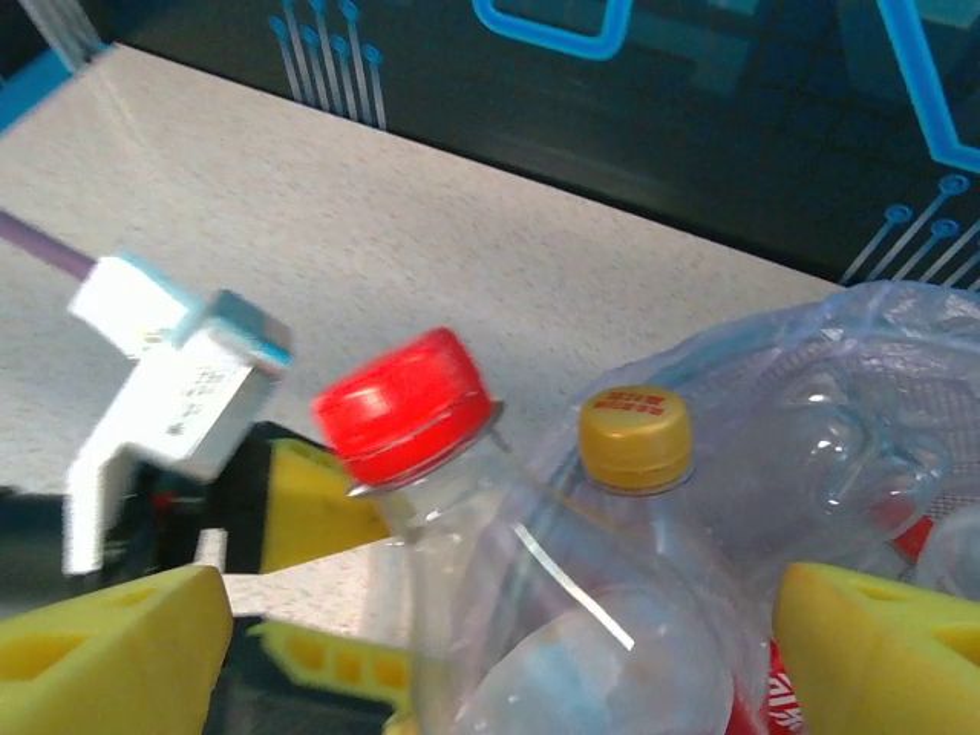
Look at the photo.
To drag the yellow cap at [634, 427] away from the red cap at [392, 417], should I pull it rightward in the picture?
yes
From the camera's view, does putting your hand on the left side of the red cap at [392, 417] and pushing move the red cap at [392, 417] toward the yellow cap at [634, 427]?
yes
